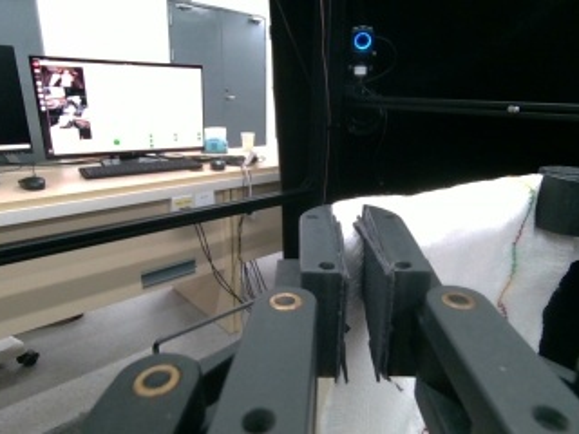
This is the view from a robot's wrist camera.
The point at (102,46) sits 3.403 meters from the camera.
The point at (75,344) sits 1.690 meters from the camera.
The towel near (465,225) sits 0.149 meters from the camera.
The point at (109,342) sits 1.709 meters from the camera.
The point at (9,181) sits 1.321 meters from the camera.
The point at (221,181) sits 1.526 meters from the camera.
